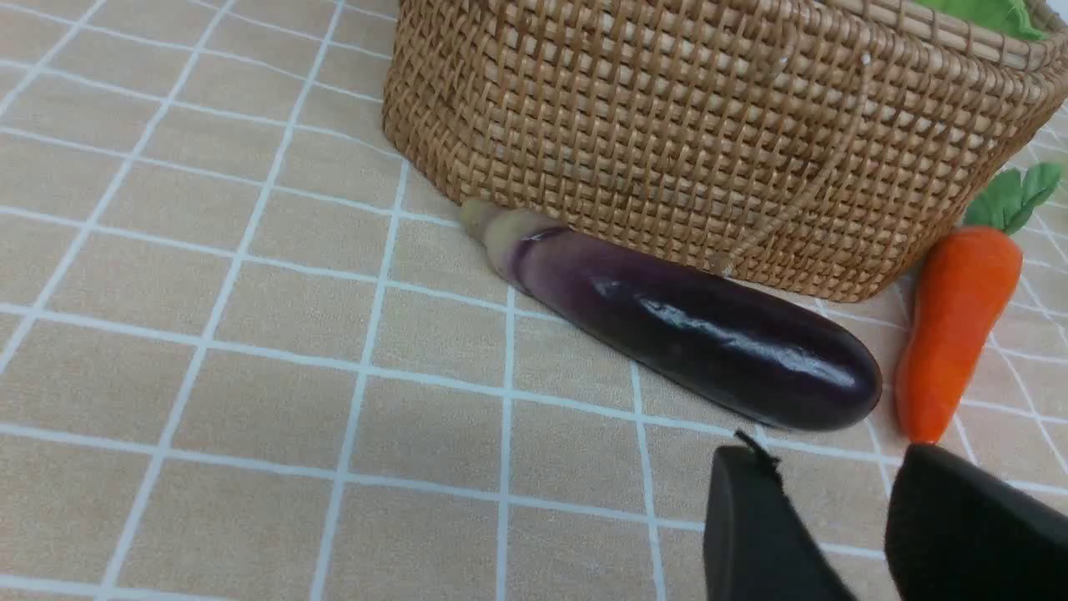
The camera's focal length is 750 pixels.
**Question:** Can I get the width of the eggplant at x=693, y=335?
[a] 0.14 metres
[b] 0.07 metres
[c] 0.27 metres
[d] 0.04 metres
**Answer:** d

**Question:** The eggplant at x=693, y=335, length end to end?
[a] 0.56 metres
[b] 0.16 metres
[c] 0.30 metres
[d] 0.08 metres
**Answer:** b

**Question:** Find the real distance, not the image one, between the basket at x=667, y=125 and the eggplant at x=693, y=335.
[a] 0.65 metres
[b] 0.32 metres
[c] 0.16 metres
[d] 0.08 metres
**Answer:** d

**Question:** Depth estimate for the eggplant at x=693, y=335, please.
[a] 0.25 metres
[b] 0.94 metres
[c] 0.49 metres
[d] 1.82 metres
**Answer:** a

